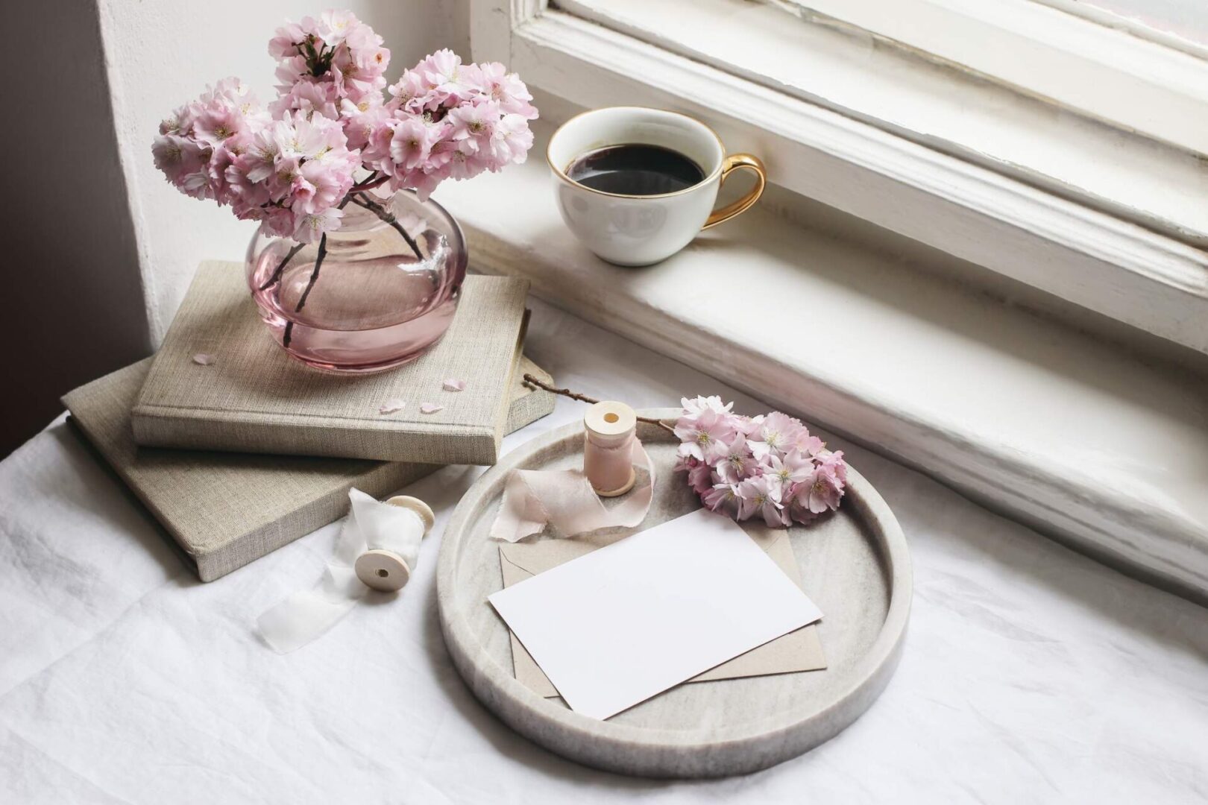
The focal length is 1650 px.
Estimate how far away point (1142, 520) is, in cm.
90.4
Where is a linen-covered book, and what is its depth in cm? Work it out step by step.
Location: (244, 484)
Opposite edges: (121, 477), (552, 408)
Size in pixels = √((552 - 121)² + (477 - 408)²) = 436 px
Physical size ≈ 24.5 cm
Depth = focal length · physical size / size in pixels = 1650 · 24.5 / 436 = 92.7 cm
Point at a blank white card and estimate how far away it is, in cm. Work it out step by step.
Location: (652, 611)
Opposite edges: (522, 642), (788, 580)
Size in pixels = √((788 - 522)² + (642 - 580)²) = 273 px
Physical size ≈ 14.5 cm
Depth = focal length · physical size / size in pixels = 1650 · 14.5 / 273 = 87.6 cm
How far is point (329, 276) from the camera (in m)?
0.974
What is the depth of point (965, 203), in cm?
99.7
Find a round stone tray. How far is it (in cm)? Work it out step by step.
Location: (695, 709)
Opposite edges: (441, 619), (901, 645)
Size in pixels = √((901 - 441)² + (645 - 619)²) = 461 px
Physical size ≈ 23.6 cm
Depth = focal length · physical size / size in pixels = 1650 · 23.6 / 461 = 84.5 cm
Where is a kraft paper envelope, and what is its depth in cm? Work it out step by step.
Location: (740, 666)
Opposite edges: (504, 584), (816, 630)
Size in pixels = √((816 - 504)² + (630 - 584)²) = 315 px
Physical size ≈ 16.5 cm
Depth = focal length · physical size / size in pixels = 1650 · 16.5 / 315 = 86.4 cm
